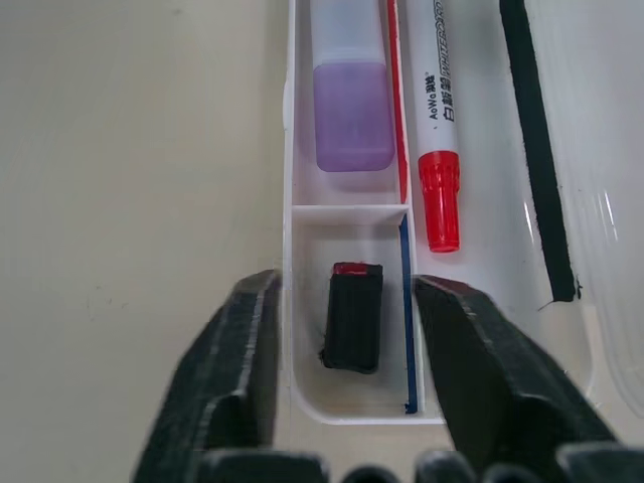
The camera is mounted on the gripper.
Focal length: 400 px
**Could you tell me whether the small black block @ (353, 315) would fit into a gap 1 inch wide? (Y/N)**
Y

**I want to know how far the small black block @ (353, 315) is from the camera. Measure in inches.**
4.5 inches

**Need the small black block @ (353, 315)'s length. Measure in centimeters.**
3.1 centimeters

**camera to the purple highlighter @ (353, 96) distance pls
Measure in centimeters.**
13.0 centimeters

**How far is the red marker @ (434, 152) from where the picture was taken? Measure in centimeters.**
12.8 centimeters

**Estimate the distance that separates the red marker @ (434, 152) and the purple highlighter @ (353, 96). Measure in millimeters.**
32 millimeters

